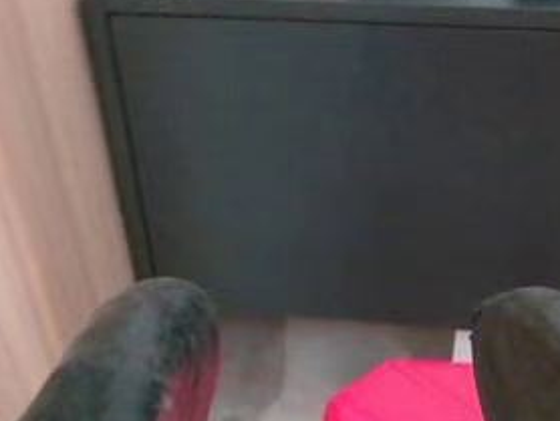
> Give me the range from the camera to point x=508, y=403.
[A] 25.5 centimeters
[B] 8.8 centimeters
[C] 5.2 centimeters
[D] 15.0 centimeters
[B] 8.8 centimeters
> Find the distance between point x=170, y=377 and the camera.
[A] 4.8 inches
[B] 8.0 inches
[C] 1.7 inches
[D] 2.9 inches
[D] 2.9 inches
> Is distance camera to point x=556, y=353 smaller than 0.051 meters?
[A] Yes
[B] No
[B] No
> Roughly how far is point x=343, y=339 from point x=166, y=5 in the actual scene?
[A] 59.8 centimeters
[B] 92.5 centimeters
[A] 59.8 centimeters
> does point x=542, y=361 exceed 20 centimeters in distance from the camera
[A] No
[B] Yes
[A] No
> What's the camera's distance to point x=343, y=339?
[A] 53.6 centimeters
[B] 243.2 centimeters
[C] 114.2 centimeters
[C] 114.2 centimeters
